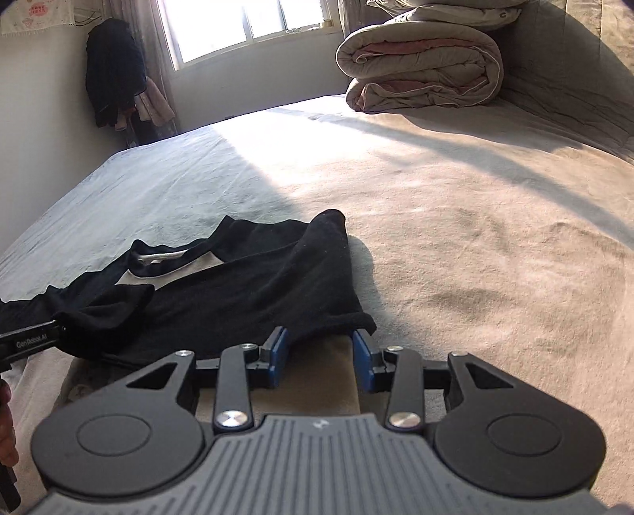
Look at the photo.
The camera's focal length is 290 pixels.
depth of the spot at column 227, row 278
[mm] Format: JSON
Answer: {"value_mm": 264}
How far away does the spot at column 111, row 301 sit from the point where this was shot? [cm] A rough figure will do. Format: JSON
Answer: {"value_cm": 22}
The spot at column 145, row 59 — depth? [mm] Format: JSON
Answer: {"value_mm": 1714}
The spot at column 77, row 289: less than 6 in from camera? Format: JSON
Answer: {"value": false}
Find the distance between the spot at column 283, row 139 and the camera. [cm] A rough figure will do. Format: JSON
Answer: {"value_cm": 67}
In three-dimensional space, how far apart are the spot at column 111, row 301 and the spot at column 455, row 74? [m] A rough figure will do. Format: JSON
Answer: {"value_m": 0.93}
